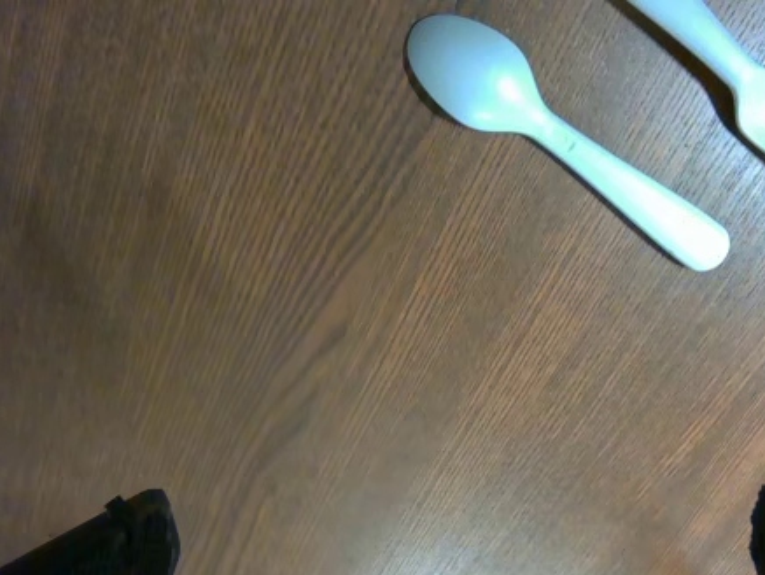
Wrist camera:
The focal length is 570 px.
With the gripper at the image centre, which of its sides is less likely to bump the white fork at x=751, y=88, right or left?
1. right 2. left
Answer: 2
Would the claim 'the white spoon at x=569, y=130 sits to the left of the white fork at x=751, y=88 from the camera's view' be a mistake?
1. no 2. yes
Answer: 1
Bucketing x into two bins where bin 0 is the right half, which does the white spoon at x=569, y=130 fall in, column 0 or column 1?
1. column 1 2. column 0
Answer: 2
